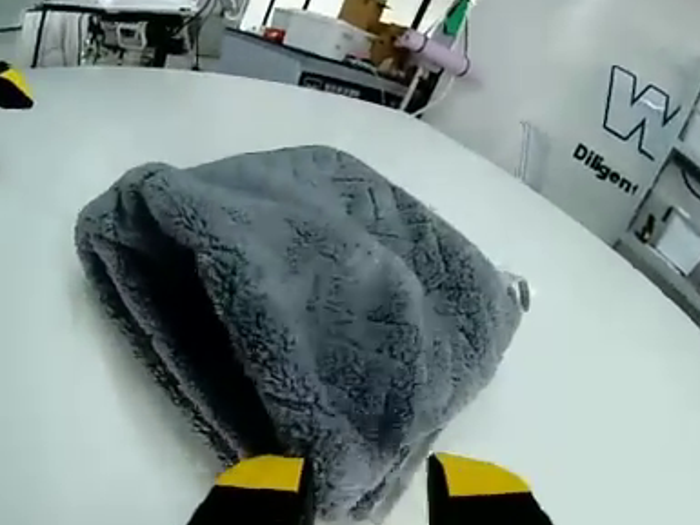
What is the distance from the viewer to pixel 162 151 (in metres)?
0.334

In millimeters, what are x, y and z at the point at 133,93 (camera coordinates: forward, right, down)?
(459, -318, -247)

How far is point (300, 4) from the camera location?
4679mm

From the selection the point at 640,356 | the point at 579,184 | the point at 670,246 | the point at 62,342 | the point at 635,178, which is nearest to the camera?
the point at 62,342

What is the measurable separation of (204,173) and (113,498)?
0.483ft

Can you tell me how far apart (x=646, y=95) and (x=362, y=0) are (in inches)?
83.37

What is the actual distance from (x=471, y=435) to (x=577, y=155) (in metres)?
2.606

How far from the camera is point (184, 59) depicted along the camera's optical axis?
12.765ft

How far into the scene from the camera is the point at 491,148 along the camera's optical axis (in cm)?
248.7

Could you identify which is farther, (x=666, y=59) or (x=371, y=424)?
(x=666, y=59)

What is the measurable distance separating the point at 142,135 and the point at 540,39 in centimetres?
268.3

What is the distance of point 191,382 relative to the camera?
12.6 cm

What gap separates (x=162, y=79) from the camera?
22.77 inches

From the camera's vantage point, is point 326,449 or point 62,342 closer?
point 326,449

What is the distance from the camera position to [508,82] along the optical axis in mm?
2307

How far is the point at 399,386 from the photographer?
4.85 inches

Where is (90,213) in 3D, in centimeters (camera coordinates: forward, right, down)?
(14.8, -12.1, -2.3)

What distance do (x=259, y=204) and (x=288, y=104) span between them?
589 millimetres

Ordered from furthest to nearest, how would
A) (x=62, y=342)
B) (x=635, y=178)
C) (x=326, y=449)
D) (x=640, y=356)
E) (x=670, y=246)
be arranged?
(x=635, y=178) > (x=670, y=246) > (x=640, y=356) > (x=62, y=342) > (x=326, y=449)

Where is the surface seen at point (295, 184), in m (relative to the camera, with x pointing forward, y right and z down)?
(0.195, -0.028, -0.040)

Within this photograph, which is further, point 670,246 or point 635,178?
point 635,178

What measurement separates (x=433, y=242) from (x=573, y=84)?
265.0 cm

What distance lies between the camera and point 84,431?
0.373 ft
